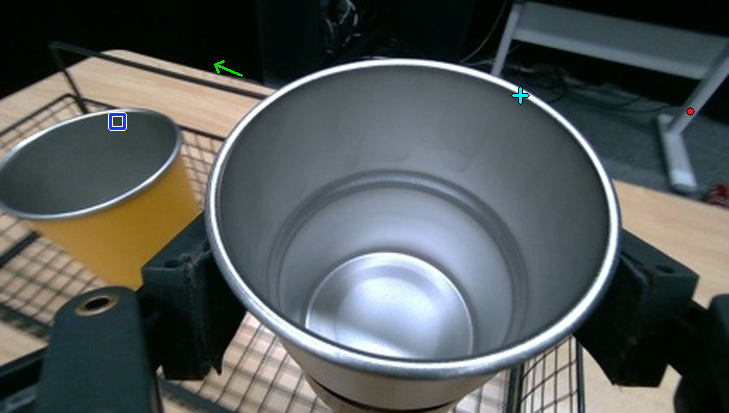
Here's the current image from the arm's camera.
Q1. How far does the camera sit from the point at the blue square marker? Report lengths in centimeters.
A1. Approx. 21.6 cm

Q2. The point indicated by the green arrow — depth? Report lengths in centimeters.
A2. Approx. 134.2 cm

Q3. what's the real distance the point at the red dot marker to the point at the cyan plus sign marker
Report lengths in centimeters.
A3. Approx. 175.4 cm

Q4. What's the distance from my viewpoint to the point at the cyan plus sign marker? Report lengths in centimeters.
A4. Approx. 8.2 cm

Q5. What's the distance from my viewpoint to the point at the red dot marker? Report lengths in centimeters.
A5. Approx. 135.8 cm

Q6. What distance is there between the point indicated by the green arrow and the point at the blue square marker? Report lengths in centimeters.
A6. Approx. 127.9 cm

